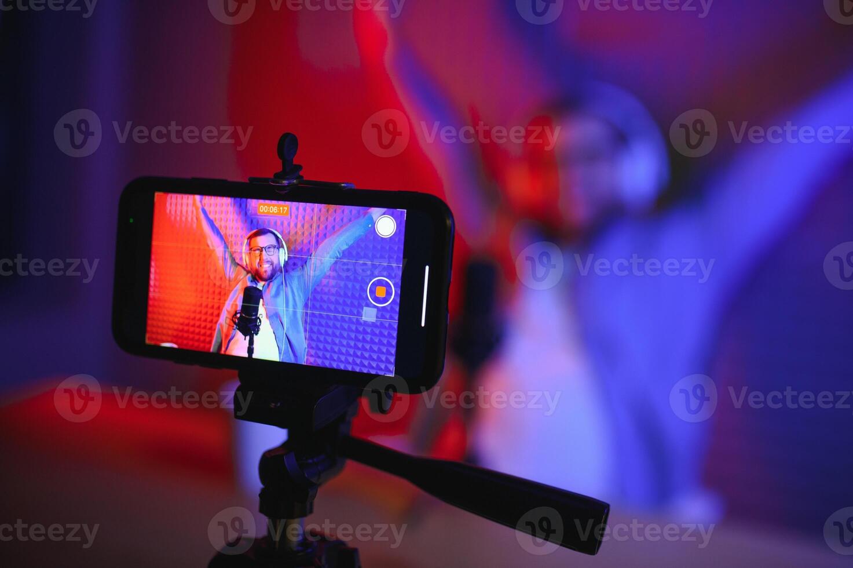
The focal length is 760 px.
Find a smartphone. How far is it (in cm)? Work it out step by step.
Pixel: (284, 280)
Opposite edges: (115, 265), (445, 295)
Size in the image = √((445 − 115)² + (295 − 265)²) = 331 px
True size ≈ 15.4 cm
Depth = focal length × true size ÷ size in the image = 760 × 15.4 ÷ 331 = 35.4 cm
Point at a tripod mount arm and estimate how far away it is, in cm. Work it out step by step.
Pixel: (495, 496)
Opposite edges: (339, 445), (602, 532)
Size in the image = √((602 − 339)² + (532 − 445)²) = 277 px
True size ≈ 11.6 cm
Depth = focal length × true size ÷ size in the image = 760 × 11.6 ÷ 277 = 31.8 cm
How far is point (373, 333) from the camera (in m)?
0.339
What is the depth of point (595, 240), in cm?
48.5
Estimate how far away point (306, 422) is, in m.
0.321
